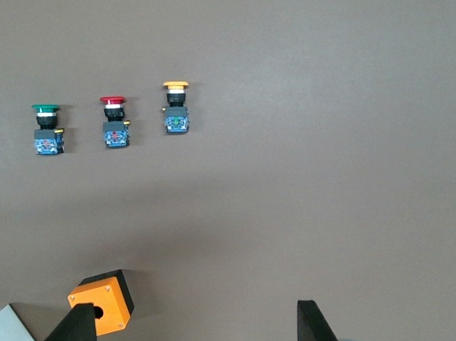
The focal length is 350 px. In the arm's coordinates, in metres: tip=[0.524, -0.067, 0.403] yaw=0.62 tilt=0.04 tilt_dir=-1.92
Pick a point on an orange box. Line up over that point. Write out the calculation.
Orange box: pixel (105, 289)
Where the gripper would land: (217, 184)
Offset right in the picture ≈ -0.176 m
Offset up in the picture ≈ -0.155 m
Picture right, in the arm's axes = (cos(yaw), sin(yaw)) = (cos(0.62), sin(0.62)) = (0.814, 0.581)
Picture up, in the arm's axes = (-sin(yaw), cos(yaw)) = (-0.581, 0.814)
Move = offset right × picture right + offset up × picture up = -0.176 × (0.814, 0.581) + (-0.155) × (-0.581, 0.814) = (-0.053, -0.228) m
Target = tip + move = (0.524, -0.067) + (-0.053, -0.228) = (0.471, -0.295) m
Distance to move = √((-0.053)² + (-0.228)²) = 0.234 m
Lined up already (within 0.02 m)? 0.234 ≥ 0.02, so no
